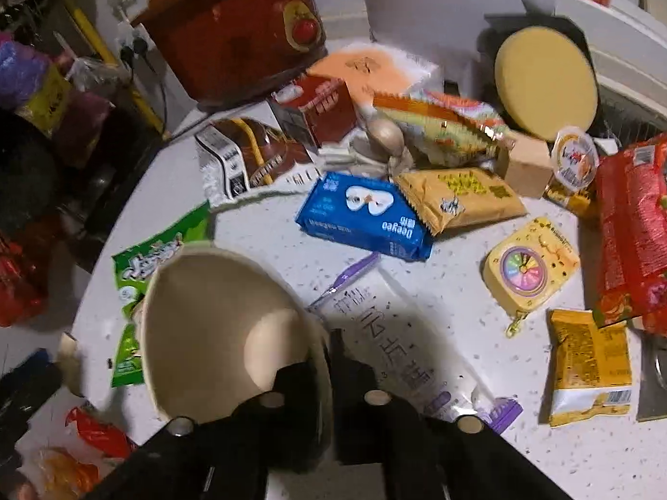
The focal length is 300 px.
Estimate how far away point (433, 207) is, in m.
0.149
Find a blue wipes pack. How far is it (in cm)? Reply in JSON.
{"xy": [367, 215], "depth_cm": 17.4}
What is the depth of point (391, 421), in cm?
6.8
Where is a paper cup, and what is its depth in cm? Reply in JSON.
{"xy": [222, 321], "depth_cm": 13.7}
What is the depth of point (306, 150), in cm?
22.6
